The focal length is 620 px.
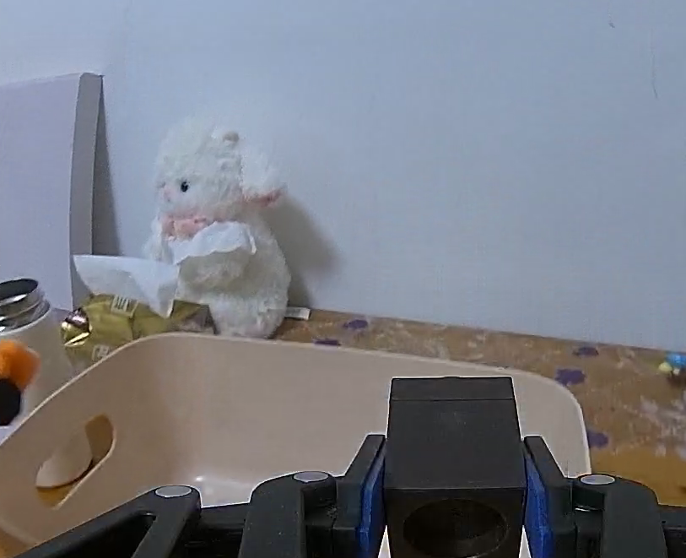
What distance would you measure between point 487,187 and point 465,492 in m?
0.54

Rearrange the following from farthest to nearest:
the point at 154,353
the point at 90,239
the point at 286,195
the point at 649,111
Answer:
the point at 90,239 > the point at 286,195 > the point at 649,111 > the point at 154,353

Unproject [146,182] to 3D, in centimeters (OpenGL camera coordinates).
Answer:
(-25.5, 12.3, -77.8)

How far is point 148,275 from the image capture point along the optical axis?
57.7 centimetres

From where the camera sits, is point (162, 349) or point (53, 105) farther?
point (53, 105)

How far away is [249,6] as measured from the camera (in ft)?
2.12

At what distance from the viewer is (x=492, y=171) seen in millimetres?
612

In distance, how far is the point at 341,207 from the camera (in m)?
0.69

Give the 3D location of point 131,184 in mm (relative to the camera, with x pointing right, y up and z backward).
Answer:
(-279, 123, -787)

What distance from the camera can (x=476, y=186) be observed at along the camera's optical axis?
623 mm

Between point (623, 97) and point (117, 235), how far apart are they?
0.65 meters

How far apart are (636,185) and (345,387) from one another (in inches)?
14.34

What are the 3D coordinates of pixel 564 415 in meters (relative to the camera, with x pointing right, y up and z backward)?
(0.119, -0.075, -0.324)

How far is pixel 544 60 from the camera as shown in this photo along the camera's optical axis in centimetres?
55.4

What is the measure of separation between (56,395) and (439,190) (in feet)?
1.40

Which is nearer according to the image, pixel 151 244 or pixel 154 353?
pixel 154 353

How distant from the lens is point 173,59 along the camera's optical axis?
703mm

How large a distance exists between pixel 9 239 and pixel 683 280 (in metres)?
0.84

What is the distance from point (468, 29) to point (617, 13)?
0.473 feet

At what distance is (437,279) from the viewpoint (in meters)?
0.67

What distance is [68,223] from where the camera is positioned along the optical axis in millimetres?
739

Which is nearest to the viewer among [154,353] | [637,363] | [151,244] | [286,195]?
[154,353]
